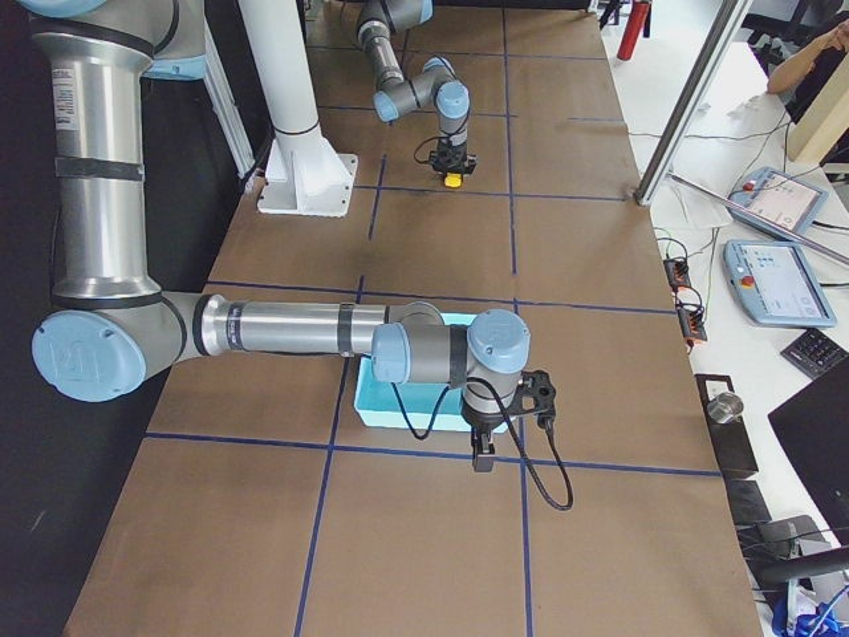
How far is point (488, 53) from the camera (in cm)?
194.6
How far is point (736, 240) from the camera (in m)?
1.47
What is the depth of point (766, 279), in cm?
136.7
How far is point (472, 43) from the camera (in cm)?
197.5
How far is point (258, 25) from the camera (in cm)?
105.7
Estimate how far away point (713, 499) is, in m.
0.96
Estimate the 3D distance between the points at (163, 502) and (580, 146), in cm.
151.1
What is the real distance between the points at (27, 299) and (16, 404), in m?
0.17
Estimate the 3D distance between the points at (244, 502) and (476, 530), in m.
0.46
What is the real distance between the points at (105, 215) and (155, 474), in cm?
63.9
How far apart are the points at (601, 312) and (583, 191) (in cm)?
44.6
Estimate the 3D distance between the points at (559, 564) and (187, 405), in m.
0.83
